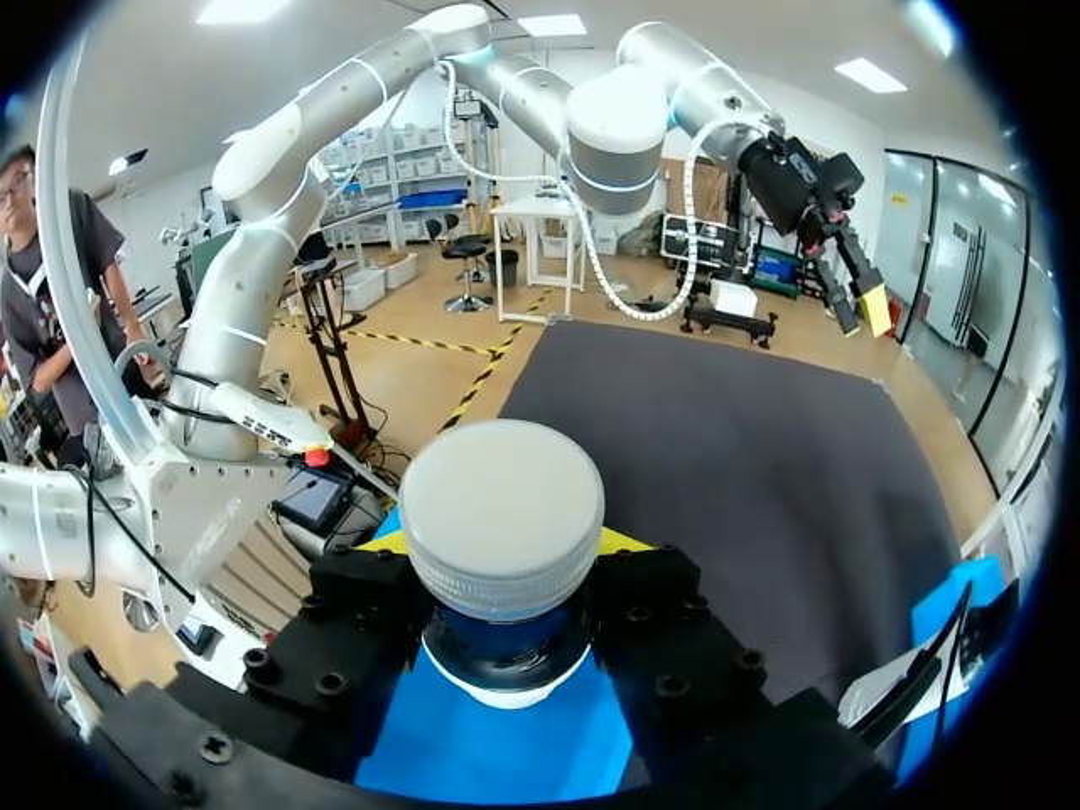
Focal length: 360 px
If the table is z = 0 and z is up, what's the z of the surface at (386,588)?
18 cm
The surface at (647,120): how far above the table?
31 cm
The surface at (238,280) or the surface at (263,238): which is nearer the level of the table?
the surface at (238,280)
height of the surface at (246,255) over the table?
21 cm
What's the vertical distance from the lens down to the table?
26 cm
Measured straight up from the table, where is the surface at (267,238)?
22 cm
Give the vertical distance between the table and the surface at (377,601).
18 cm
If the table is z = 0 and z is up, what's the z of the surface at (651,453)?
0 cm
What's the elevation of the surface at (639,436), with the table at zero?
0 cm
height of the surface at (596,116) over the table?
31 cm
